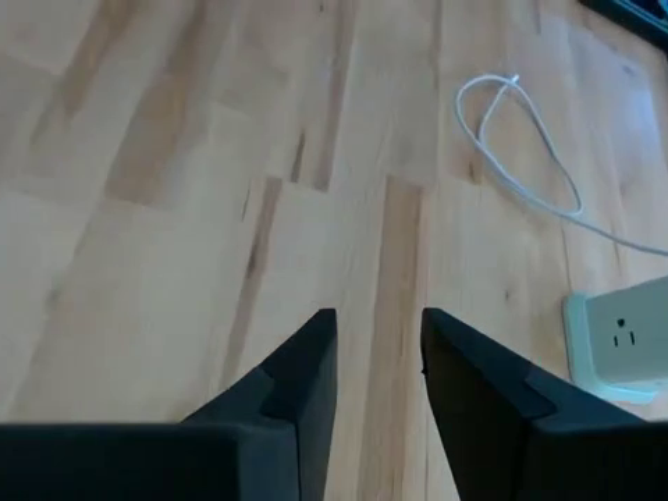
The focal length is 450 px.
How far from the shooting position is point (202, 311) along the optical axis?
25.7cm

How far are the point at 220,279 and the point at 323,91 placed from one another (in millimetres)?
171

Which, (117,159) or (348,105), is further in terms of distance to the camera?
(348,105)

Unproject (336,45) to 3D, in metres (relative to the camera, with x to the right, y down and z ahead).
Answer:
(0.002, -0.168, 0.370)

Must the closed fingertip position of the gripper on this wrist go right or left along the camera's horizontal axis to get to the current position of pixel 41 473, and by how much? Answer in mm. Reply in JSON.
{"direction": "left", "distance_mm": 35}

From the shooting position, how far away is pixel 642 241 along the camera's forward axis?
1.415ft

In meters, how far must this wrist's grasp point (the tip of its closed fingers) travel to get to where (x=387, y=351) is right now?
0.188

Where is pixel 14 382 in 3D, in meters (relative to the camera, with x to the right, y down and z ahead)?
(-0.151, 0.062, 0.214)

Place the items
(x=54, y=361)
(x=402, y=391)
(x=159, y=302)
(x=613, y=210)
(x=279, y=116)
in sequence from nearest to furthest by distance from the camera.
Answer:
(x=54, y=361) → (x=159, y=302) → (x=402, y=391) → (x=279, y=116) → (x=613, y=210)

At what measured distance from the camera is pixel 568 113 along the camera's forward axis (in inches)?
18.14

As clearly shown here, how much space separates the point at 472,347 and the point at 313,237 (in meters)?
0.222

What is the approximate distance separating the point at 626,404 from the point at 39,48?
0.482 meters

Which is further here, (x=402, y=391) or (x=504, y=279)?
(x=504, y=279)

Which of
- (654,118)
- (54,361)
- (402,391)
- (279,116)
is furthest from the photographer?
(654,118)

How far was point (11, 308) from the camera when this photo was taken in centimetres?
22.4

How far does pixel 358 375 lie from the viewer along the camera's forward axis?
27.7cm

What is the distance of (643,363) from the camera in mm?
292

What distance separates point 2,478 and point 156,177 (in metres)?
0.260

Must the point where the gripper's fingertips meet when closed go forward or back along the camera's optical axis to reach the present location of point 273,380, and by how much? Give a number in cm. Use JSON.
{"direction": "back", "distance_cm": 4.1}

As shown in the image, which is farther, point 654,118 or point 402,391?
point 654,118

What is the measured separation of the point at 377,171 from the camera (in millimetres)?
339

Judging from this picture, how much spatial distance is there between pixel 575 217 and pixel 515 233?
79 mm

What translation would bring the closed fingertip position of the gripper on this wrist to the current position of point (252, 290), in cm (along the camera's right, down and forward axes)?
(-6.1, 0.5, 16.3)

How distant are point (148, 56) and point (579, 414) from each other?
0.326m

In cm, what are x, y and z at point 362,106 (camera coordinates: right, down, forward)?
(2.3, -11.4, 35.7)

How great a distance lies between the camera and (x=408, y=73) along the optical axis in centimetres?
39.1

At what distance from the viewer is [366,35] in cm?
38.8
